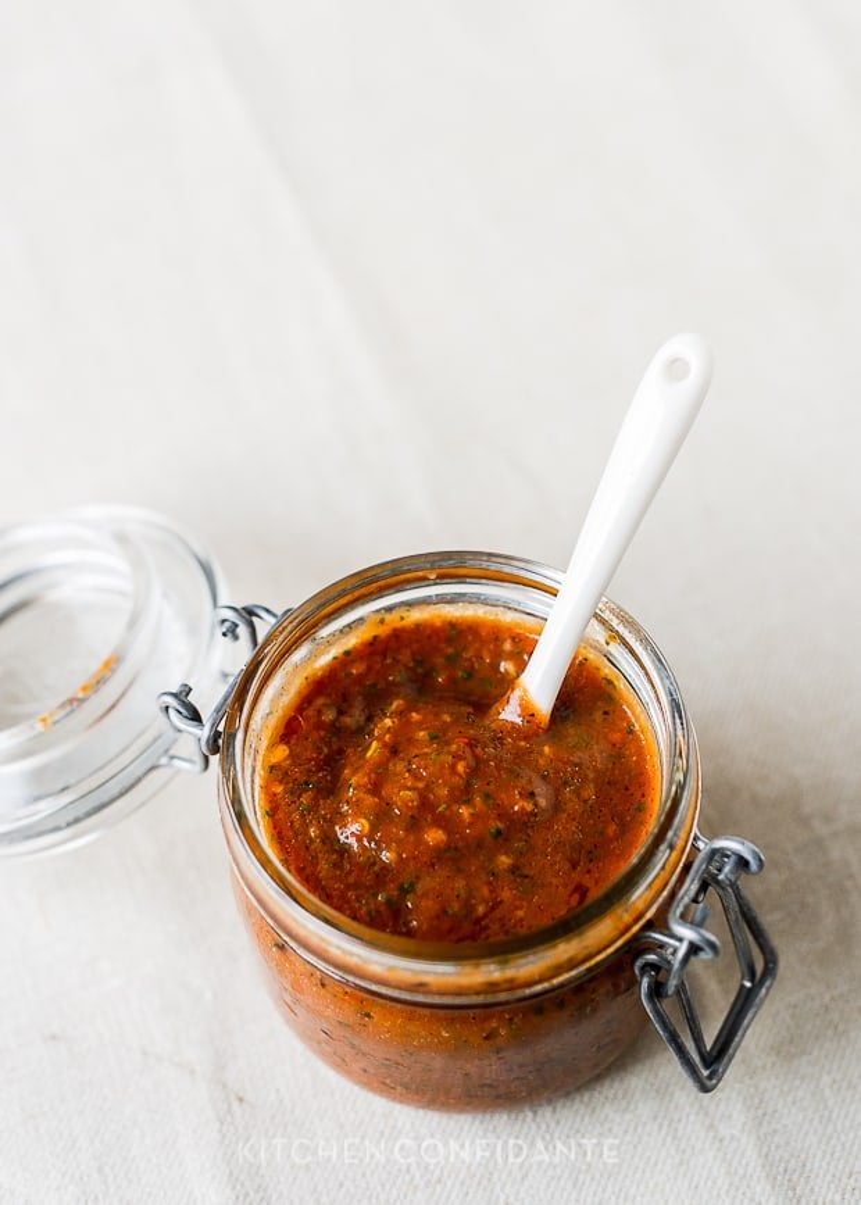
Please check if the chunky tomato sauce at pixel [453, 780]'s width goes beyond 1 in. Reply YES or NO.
YES
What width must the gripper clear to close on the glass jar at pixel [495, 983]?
3.6 in
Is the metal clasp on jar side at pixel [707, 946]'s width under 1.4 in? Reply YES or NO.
YES
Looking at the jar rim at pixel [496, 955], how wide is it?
3.4 in
